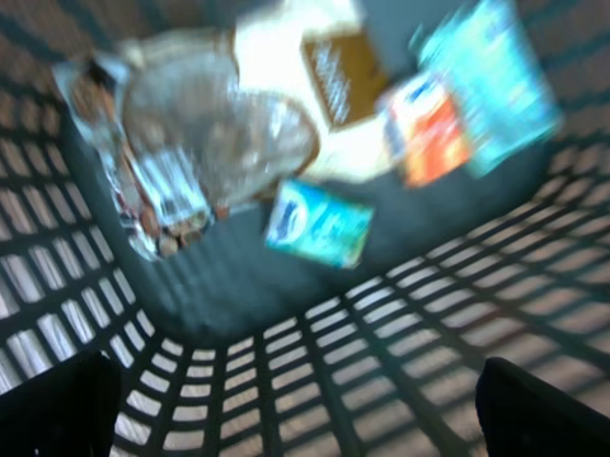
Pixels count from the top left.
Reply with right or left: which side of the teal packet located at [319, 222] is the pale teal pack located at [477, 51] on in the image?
right
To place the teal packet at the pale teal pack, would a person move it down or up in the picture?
up
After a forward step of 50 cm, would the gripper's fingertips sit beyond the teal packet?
Yes
